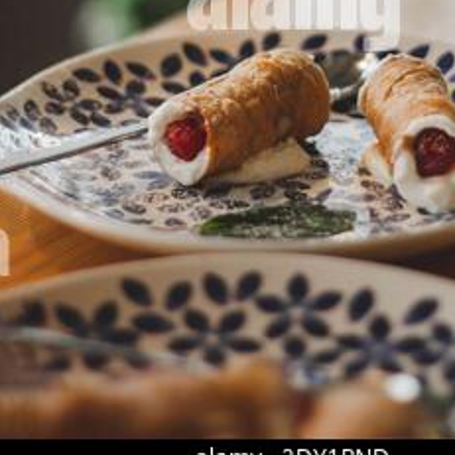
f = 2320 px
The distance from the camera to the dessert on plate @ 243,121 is 93.8cm.
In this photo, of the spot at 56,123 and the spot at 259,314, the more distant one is the spot at 56,123.
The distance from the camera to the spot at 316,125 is 96.7cm.
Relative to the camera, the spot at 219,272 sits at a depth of 81.3cm.
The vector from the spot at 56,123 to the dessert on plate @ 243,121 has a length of 9.9cm.
